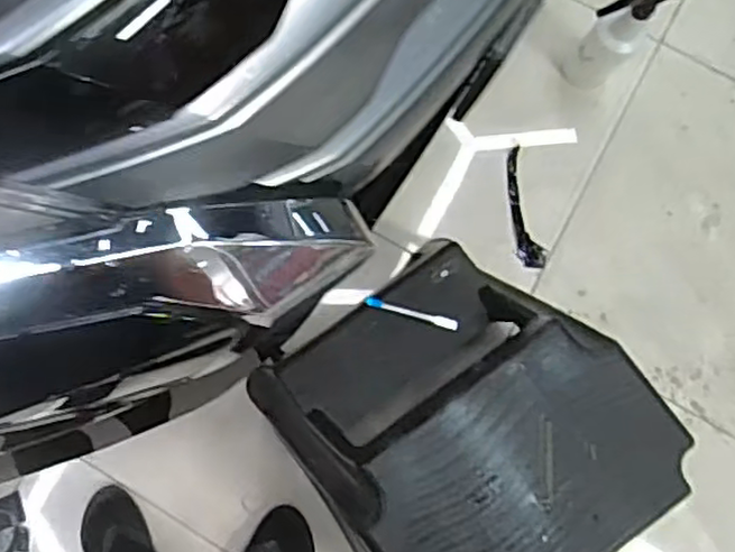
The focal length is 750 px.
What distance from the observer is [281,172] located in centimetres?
45.4

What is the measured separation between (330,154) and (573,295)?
1008mm

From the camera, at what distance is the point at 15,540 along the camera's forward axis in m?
1.197

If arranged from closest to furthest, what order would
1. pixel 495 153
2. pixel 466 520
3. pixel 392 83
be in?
pixel 392 83 → pixel 466 520 → pixel 495 153

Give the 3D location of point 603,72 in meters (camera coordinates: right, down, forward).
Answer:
(0.422, -0.378, 1.430)

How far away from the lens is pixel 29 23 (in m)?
0.305

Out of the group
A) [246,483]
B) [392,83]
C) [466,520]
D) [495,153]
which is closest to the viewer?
[392,83]

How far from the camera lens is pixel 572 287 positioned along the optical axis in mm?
1399

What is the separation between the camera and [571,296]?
1.392 meters

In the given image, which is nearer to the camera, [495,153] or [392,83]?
[392,83]

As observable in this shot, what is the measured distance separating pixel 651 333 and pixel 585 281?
0.505 ft

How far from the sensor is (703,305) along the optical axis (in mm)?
1451

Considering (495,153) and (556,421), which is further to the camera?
(495,153)

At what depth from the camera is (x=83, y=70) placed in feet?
1.536

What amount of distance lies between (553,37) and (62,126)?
1124 millimetres

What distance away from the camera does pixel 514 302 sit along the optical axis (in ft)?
3.687

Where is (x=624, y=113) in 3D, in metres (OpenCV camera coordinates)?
(0.468, -0.307, 1.468)

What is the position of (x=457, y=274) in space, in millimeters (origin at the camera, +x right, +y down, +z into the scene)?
(128, -6, 1172)

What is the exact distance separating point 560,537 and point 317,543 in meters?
0.483

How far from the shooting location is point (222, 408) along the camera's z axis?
4.170 feet

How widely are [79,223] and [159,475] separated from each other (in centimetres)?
94.8

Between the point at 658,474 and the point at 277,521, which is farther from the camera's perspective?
the point at 277,521

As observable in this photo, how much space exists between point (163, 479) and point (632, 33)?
3.557ft
